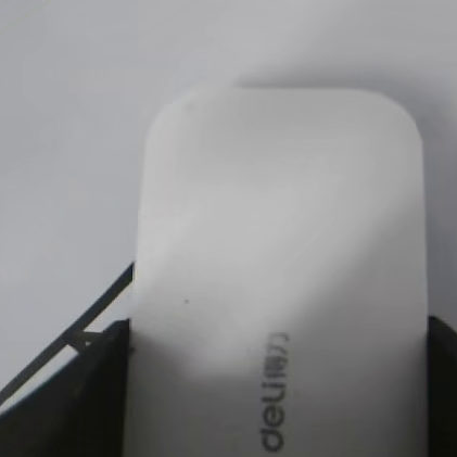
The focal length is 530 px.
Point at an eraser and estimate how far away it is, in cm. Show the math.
Pixel: (277, 315)
Endpoints: (134, 303), (427, 303)
Size in the image = 427 - 134 = 293 px
Physical size: about 6.1 cm
Depth = focal length * physical size / size in the image = 530 * 6.1 / 293 = 11.0 cm
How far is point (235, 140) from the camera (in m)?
0.117
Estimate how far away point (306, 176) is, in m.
0.115
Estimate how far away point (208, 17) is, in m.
0.180
